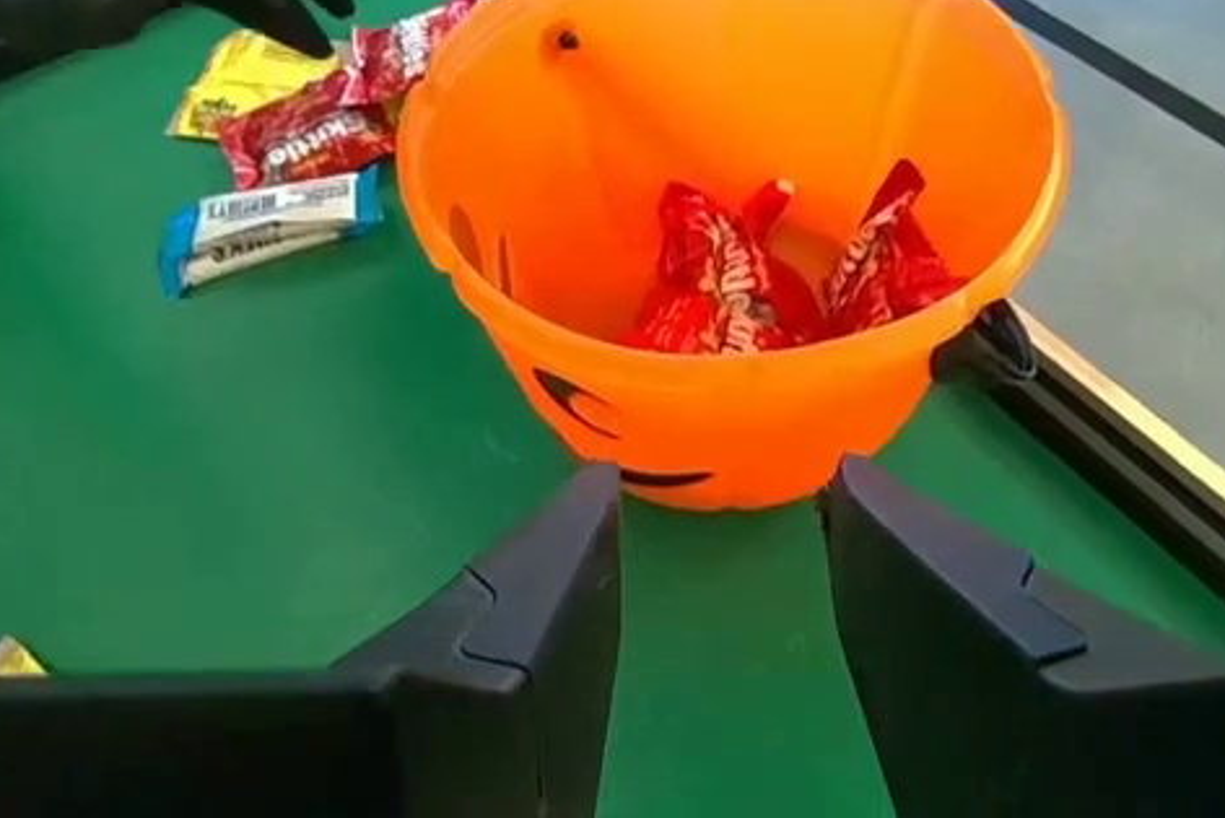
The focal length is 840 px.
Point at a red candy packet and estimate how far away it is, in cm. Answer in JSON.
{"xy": [307, 138], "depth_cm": 40.3}
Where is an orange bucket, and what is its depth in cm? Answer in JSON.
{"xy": [785, 55], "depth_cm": 30.3}
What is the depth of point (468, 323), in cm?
35.9
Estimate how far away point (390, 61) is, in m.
0.41
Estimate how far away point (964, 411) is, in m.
0.33
